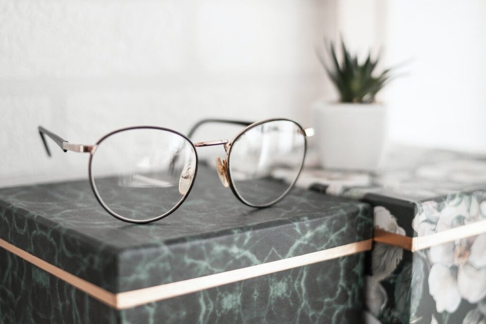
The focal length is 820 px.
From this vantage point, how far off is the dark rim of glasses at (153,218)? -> 39.6 centimetres
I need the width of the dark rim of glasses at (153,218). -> 5.2 centimetres
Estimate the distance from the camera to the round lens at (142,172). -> 44.0 centimetres
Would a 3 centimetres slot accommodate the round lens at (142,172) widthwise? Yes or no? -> no
